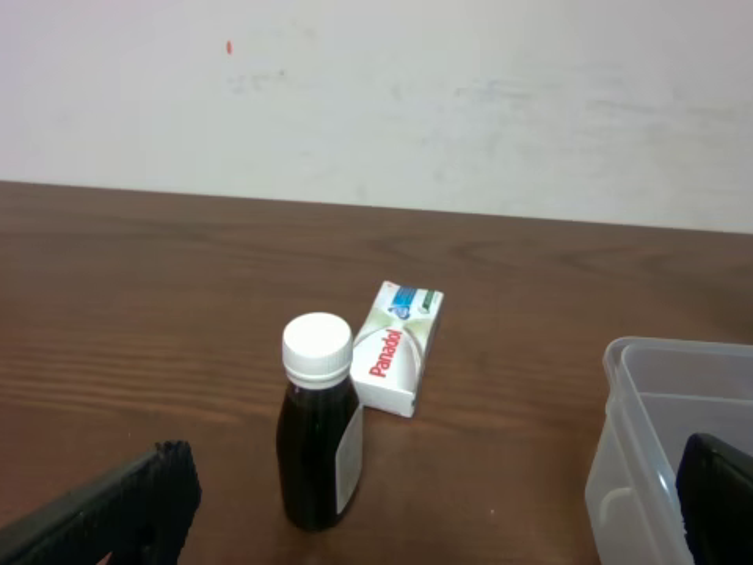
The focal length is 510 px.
Operator: Which object is farther from the gripper's fingertips in 3D space, the white cap located at (316, 335) or the small box located at (392, 346)?
Robot: small box
Operator: To be at the bottle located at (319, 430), must the small box located at (392, 346) go farther from the camera or closer to it?
Robot: closer
Operator: Compared with the bottle, is the white cap located at (316, 335) down or up in the picture?
Robot: up
